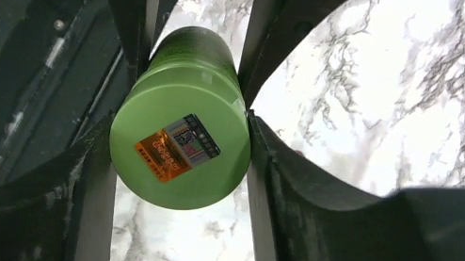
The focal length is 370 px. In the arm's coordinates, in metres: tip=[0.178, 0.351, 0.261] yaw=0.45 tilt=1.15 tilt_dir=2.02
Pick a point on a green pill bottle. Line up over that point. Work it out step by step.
Green pill bottle: at (179, 140)
Where the gripper would land: (184, 126)
Gap right in the picture ≈ 0.000 m
Gap up in the picture ≈ -0.008 m
Picture right, in the arm's axes = (cos(yaw), sin(yaw)) = (cos(0.45), sin(0.45)) = (0.900, 0.435)
Picture up, in the arm's axes = (-sin(yaw), cos(yaw)) = (-0.435, 0.900)
Move = gap right · picture right + gap up · picture up = 0.000 · (0.900, 0.435) + (-0.008) · (-0.435, 0.900) = (0.003, -0.007) m
Goal = tip + move = (0.178, 0.351) + (0.003, -0.007) = (0.181, 0.344) m
Length of the move = √(0.003² + (-0.007)²) = 0.008 m
Lined up before the move (within 0.02 m)? 0.008 < 0.02, so yes
